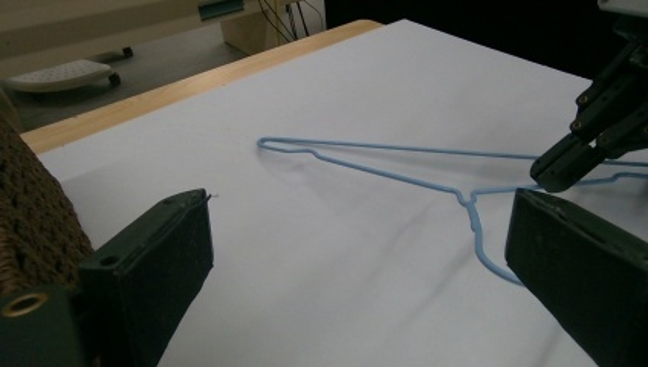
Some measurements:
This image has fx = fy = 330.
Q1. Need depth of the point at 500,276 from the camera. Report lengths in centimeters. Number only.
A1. 24.8

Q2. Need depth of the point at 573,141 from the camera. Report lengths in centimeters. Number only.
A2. 23.9

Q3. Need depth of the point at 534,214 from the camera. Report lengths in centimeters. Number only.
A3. 8.2

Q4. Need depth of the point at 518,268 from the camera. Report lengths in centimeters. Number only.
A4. 8.9

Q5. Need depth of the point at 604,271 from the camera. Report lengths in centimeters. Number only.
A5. 6.5

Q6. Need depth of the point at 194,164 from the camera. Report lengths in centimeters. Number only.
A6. 33.8

